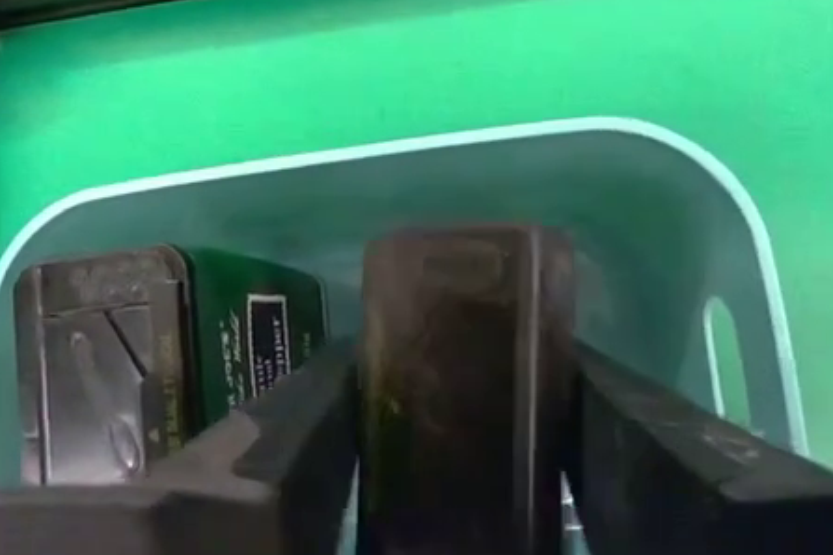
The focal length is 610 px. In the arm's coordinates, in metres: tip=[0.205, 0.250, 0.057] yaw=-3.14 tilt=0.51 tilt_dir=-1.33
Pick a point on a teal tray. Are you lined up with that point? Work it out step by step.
Teal tray: at (355, 157)
Going straight down, the gripper lands at: (454, 358)
Gap right in the image: about -0.018 m
Gap up in the image: about 0.039 m
Image right, in the arm's axes = (cos(yaw), sin(yaw)) = (cos(-3.14), sin(-3.14)) = (-1.000, -0.002)
Image up, in the arm's axes = (-sin(yaw), cos(yaw)) = (0.002, -1.000)
Move = gap right * image right + gap up * image up = -0.018 * (-1.000, -0.002) + 0.039 * (0.002, -1.000) = (0.018, -0.039) m
Target = tip + move = (0.205, 0.250) + (0.018, -0.039) = (0.223, 0.211) m
Distance to move = sqrt(0.018^2 + (-0.039)^2) = 0.043 m
Lined up (within 0.02 m)? 0.043 >= 0.02, so no
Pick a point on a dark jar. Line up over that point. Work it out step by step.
Dark jar: at (463, 377)
Going straight down, the gripper lands at: (454, 358)
Gap right in the image: about 0.003 m
Gap up in the image: about -0.002 m
Image right, in the arm's axes = (cos(yaw), sin(yaw)) = (cos(-3.14), sin(-3.14)) = (-1.000, -0.002)
Image up, in the arm's axes = (-sin(yaw), cos(yaw)) = (0.002, -1.000)
Move = gap right * image right + gap up * image up = 0.003 * (-1.000, -0.002) + (-0.002) * (0.002, -1.000) = (-0.003, 0.002) m
Target = tip + move = (0.205, 0.250) + (-0.003, 0.002) = (0.202, 0.252) m
Distance to move = sqrt((-0.003)^2 + 0.002^2) = 0.004 m
Lined up already (within 0.02 m)? 0.004 < 0.02, so yes
